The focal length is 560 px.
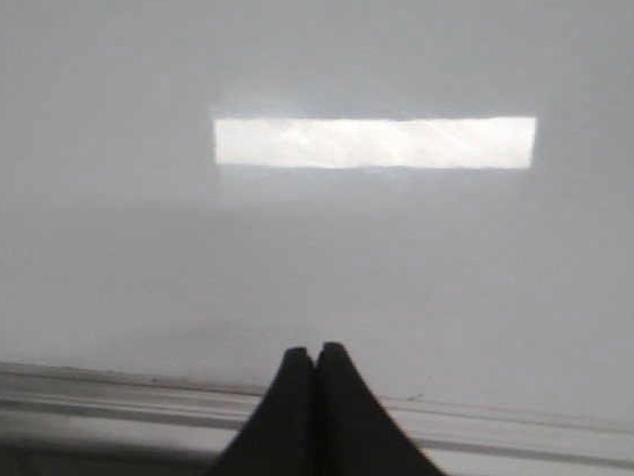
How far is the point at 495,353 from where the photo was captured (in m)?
0.182

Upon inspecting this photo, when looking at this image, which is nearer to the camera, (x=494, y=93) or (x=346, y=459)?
(x=346, y=459)

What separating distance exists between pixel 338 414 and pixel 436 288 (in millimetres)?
103

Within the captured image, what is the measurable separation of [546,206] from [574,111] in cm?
3.1

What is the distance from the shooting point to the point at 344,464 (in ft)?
0.242

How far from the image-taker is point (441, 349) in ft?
0.592

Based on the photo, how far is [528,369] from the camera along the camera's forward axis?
0.595 feet

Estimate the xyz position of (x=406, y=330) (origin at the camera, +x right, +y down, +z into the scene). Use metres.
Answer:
(0.029, 0.030, 0.180)

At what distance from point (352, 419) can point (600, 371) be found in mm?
132

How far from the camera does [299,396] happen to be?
0.091 meters

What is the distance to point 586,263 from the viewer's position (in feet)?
0.609

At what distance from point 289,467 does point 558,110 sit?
152 millimetres

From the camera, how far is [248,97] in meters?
0.182

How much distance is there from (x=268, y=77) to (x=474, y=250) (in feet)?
0.289

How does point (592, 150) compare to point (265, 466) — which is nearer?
point (265, 466)

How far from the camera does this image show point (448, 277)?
0.183m

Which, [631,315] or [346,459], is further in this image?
[631,315]

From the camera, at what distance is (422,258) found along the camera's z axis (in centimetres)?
18.3

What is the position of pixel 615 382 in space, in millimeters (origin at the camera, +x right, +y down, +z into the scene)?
(97, 47, 183)

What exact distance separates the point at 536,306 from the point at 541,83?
0.072 meters

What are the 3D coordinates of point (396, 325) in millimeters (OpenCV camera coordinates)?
(26, 28, 180)
